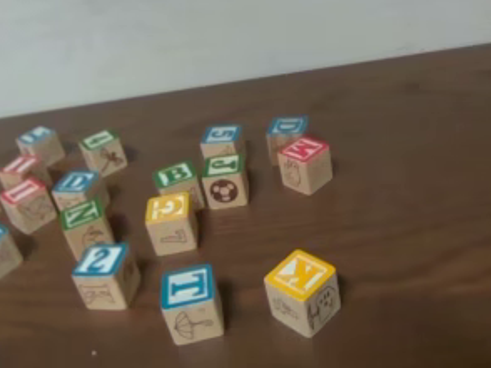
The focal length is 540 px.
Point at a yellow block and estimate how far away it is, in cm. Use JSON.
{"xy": [301, 271], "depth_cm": 29.9}
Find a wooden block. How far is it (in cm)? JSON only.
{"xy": [104, 271], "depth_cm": 33.0}
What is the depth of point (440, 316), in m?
0.292
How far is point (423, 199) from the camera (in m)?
0.380
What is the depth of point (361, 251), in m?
0.347
